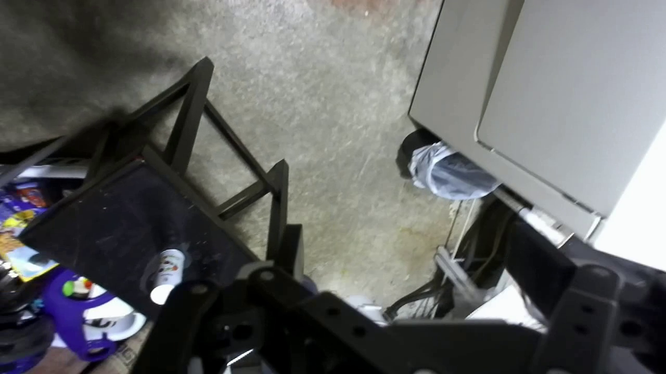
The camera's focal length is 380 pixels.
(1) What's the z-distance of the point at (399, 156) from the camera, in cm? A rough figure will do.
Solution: Roughly 149 cm from the viewpoint.
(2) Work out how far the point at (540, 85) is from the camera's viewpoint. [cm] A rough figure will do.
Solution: I'd estimate 82 cm.
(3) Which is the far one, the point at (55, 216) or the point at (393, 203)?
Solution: The point at (393, 203) is more distant.
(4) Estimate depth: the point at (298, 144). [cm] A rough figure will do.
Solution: It's roughly 136 cm from the lens.
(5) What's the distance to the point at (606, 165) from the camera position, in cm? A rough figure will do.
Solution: The point at (606, 165) sits about 67 cm away.
